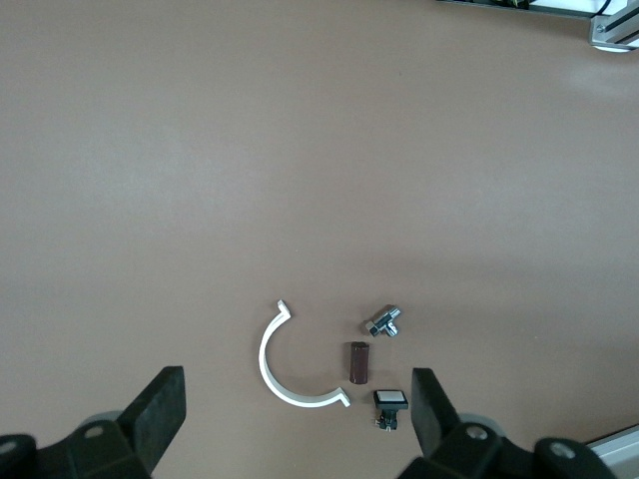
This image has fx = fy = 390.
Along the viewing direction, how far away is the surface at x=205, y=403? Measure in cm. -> Approximately 62.1 centimeters.
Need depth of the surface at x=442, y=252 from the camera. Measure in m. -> Approximately 0.626 meters.
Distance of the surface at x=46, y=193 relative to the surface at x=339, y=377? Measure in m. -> Approximately 0.538 meters.
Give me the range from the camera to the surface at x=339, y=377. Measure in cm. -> Approximately 63.1 centimeters.
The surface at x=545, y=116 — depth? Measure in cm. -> Approximately 61.9 centimeters.
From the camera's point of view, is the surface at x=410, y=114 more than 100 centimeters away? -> No.
